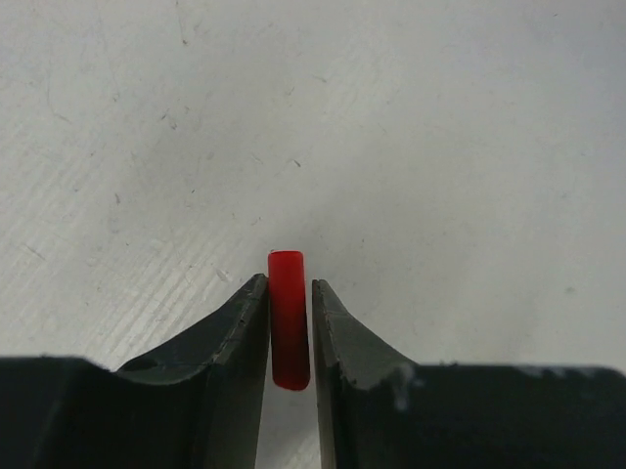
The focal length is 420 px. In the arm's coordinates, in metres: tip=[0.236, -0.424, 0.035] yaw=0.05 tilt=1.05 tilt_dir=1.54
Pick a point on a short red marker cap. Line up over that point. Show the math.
Short red marker cap: pixel (288, 322)
Spot straight below the gripper: (289, 287)
Gap right in the picture ≈ -0.002 m
Gap up in the picture ≈ -0.012 m
Picture right, in the arm's axes = (cos(yaw), sin(yaw)) = (cos(0.05), sin(0.05)) = (0.999, 0.050)
Picture up, in the arm's axes = (-sin(yaw), cos(yaw)) = (-0.050, 0.999)
Move = gap right × picture right + gap up × picture up = -0.002 × (0.999, 0.050) + (-0.012) × (-0.050, 0.999) = (-0.001, -0.012) m
Goal = tip + move = (0.236, -0.424) + (-0.001, -0.012) = (0.235, -0.436) m
Distance to move = √((-0.001)² + (-0.012)²) = 0.012 m
Lined up before moving (within 0.02 m)? 0.012 < 0.02, so yes
